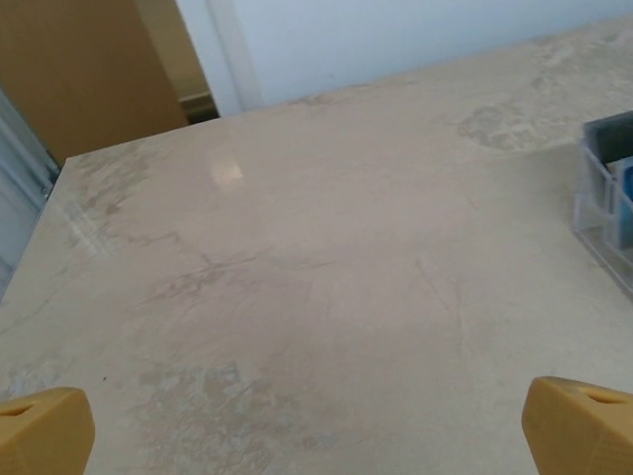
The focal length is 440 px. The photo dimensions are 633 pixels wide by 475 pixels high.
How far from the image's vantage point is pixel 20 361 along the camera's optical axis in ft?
1.094

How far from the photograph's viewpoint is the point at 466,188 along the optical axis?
0.372 m

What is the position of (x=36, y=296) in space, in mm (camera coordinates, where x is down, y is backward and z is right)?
(53, -382, -254)

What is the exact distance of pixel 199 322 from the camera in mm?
328

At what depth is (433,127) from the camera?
441 mm

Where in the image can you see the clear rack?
(616, 205)

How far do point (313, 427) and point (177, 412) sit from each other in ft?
0.300

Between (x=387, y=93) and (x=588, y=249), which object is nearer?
(x=588, y=249)

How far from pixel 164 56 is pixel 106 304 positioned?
1.173 feet

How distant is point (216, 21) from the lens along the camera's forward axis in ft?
1.742

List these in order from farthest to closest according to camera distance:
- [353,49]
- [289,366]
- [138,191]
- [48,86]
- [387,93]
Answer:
[48,86] → [353,49] → [387,93] → [138,191] → [289,366]

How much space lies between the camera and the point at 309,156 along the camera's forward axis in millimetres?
447

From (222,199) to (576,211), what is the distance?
29.9cm

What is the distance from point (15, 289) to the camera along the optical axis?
39.3 cm

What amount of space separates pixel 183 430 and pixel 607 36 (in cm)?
57.8

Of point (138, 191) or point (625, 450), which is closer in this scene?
point (625, 450)

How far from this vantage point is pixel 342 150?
0.444 meters

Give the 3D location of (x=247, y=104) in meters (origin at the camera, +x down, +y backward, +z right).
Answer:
(-0.186, -0.612, -0.098)
